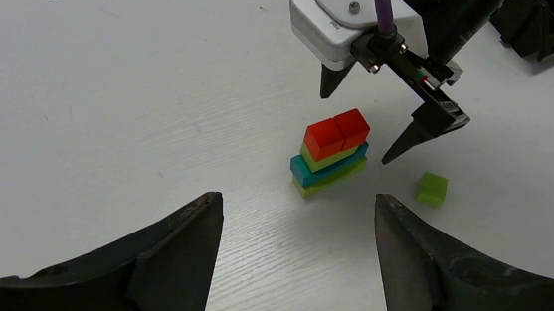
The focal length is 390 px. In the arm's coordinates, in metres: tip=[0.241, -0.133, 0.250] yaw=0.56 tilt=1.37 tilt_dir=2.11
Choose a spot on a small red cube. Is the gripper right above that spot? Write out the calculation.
Small red cube: at (350, 121)
Where the gripper would land: (275, 296)
Gap right in the image ~ 0.056 m
Gap up in the image ~ 0.135 m
Image right, in the arm's axes = (cos(yaw), sin(yaw)) = (cos(0.56), sin(0.56)) = (0.847, 0.531)
Image up, in the arm's axes = (-sin(yaw), cos(yaw)) = (-0.531, 0.847)
Move = gap right * image right + gap up * image up = 0.056 * (0.847, 0.531) + 0.135 * (-0.531, 0.847) = (-0.024, 0.144) m
Goal = tip + move = (0.241, -0.133) + (-0.024, 0.144) = (0.217, 0.011) m
Distance to move = sqrt((-0.024)**2 + 0.144**2) = 0.146 m
Lined up (within 0.02 m)? 0.146 >= 0.02, so no
